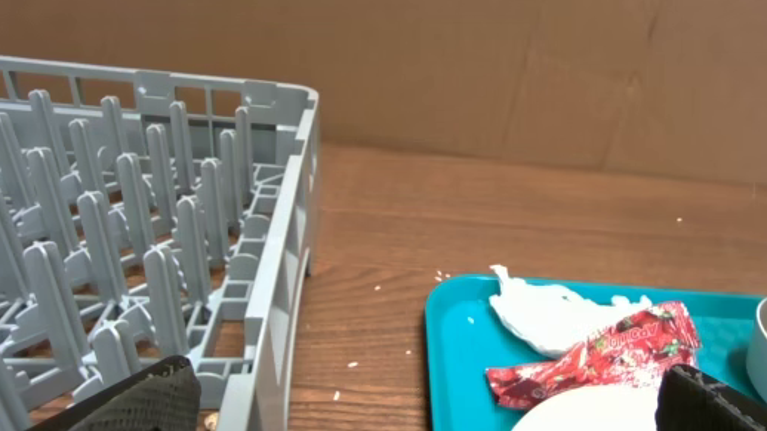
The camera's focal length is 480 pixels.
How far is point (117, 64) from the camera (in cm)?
55.1
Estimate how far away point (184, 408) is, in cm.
9.1
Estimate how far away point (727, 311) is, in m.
0.404
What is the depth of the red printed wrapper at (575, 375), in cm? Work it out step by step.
Physical size ≈ 13.3 cm
Opposite edges: (501, 404), (695, 330)
Size in pixels = √((695 − 501)² + (404 − 330)²) = 208 px
Depth = focal length × physical size ÷ size in pixels = 480 × 13.3 ÷ 208 = 30.7 cm
